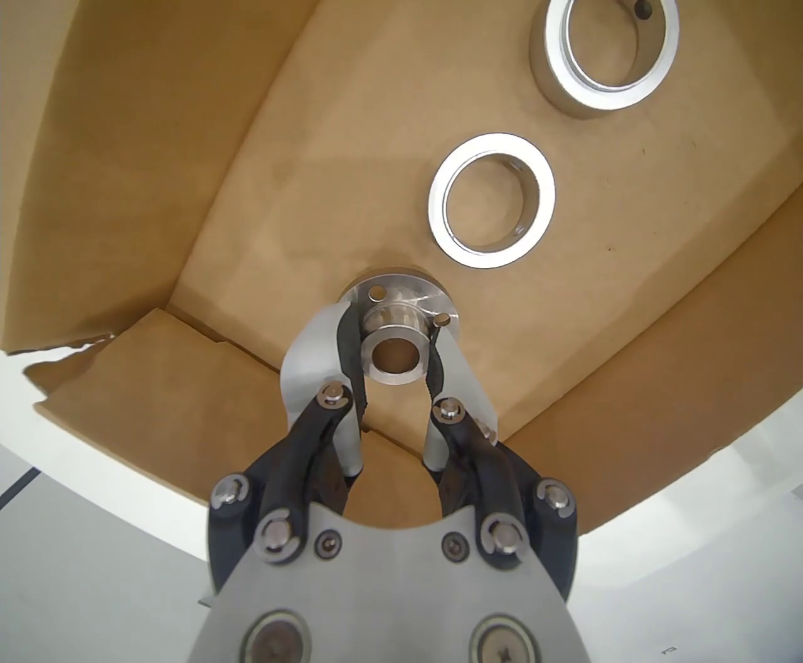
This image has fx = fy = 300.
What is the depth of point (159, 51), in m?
0.08
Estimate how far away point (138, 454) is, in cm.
11.3
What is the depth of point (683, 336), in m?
0.13
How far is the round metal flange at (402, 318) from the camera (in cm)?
12.9
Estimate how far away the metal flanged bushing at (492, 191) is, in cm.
11.1
